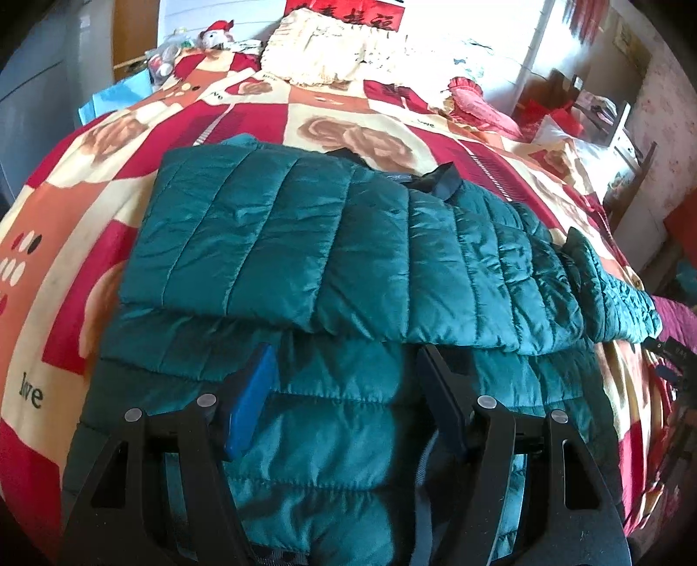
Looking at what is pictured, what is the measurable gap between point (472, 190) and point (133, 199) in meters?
0.405

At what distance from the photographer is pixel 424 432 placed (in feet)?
0.401

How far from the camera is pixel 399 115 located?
0.676 meters

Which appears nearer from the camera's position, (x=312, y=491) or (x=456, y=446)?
(x=456, y=446)

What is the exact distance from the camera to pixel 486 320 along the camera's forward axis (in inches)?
6.10

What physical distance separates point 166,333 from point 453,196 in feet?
0.993

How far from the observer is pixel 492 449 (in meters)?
0.053

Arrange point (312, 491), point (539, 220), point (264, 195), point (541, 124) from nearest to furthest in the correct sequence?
1. point (312, 491)
2. point (264, 195)
3. point (539, 220)
4. point (541, 124)

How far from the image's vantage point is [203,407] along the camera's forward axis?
0.226 feet

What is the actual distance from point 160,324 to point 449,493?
18.7 centimetres

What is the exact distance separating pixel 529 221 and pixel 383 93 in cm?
74.2

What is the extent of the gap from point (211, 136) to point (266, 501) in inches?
17.38

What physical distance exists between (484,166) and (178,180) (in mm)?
523

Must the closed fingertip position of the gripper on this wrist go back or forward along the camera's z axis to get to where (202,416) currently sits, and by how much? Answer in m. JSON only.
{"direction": "back", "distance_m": 0.065}

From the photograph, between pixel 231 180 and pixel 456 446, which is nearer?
pixel 456 446

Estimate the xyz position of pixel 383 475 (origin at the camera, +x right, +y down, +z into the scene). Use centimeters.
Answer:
(1.9, 9.3, 10.6)

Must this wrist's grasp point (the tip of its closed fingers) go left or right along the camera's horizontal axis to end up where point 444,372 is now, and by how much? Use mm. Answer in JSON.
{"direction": "right", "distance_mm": 38}

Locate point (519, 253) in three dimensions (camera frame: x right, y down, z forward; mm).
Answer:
(164, -30, 212)

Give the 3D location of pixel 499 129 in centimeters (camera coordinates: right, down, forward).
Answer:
(54.8, -54.9, 71.3)

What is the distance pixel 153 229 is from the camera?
0.153 metres

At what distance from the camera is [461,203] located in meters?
0.271

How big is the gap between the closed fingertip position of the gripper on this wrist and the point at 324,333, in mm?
24

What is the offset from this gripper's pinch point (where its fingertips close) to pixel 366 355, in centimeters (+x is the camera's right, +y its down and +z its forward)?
(1.3, 0.5, 1.5)

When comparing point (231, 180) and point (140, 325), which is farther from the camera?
point (231, 180)

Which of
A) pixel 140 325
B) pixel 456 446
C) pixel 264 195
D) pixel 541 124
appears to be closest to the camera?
pixel 456 446

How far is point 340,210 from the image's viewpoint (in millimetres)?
180

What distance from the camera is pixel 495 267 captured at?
194 millimetres
